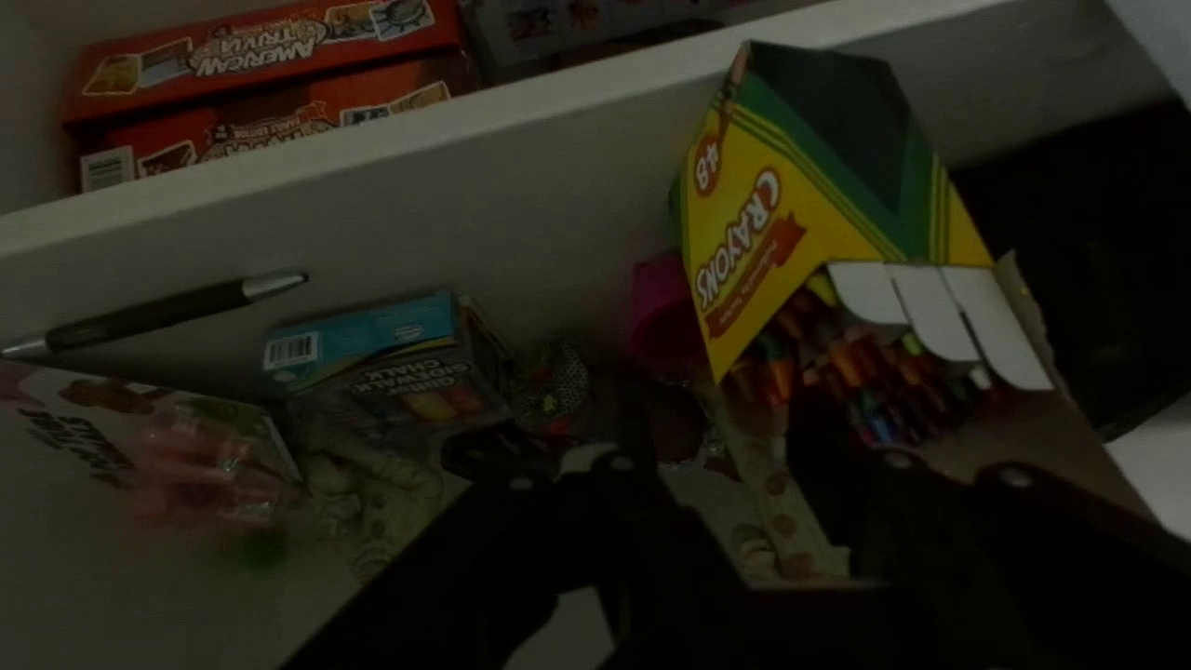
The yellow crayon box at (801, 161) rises 8 centimeters from the shelf.
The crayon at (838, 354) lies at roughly 20 centimeters from the camera.
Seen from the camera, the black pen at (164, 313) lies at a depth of 27 centimeters.
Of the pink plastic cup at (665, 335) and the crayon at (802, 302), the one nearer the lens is the crayon.
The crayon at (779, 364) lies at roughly 21 centimeters from the camera.
